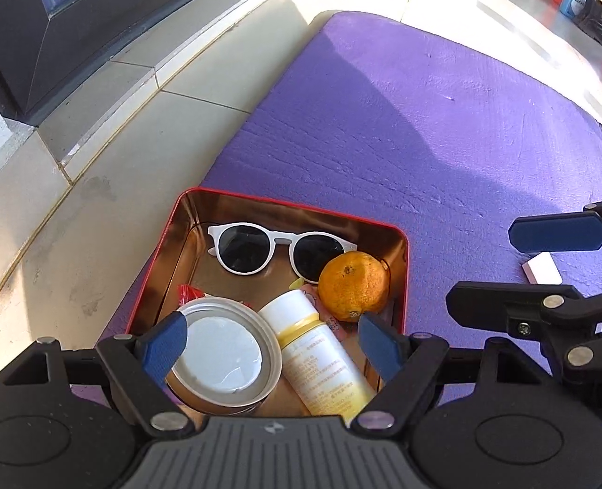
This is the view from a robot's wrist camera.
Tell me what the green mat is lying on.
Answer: The mat is purple, not green; it's on a tiled floor.
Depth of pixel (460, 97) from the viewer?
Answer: 45.7 centimeters.
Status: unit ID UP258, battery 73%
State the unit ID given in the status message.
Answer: The unit ID is UP258.
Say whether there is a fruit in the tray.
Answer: Yes, there is.
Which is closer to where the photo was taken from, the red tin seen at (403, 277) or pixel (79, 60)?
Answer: The red tin seen at (403, 277).
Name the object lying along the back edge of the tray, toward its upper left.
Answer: White-framed sunglasses
